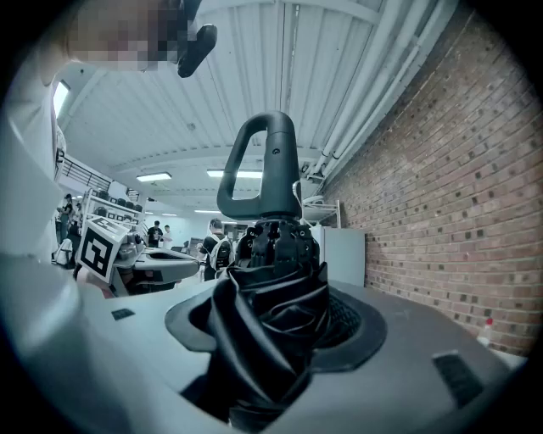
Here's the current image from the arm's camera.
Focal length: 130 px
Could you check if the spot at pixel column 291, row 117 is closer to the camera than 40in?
No
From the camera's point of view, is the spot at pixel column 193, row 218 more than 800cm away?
No
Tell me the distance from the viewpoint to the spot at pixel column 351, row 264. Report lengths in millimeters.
Close to 1160mm.
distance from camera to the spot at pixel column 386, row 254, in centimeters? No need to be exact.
Depth: 95cm.
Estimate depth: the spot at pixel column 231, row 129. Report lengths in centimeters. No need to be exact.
It's 173cm away.
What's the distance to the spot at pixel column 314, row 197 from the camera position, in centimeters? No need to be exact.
The camera is 196cm from the spot at pixel column 314, row 197.
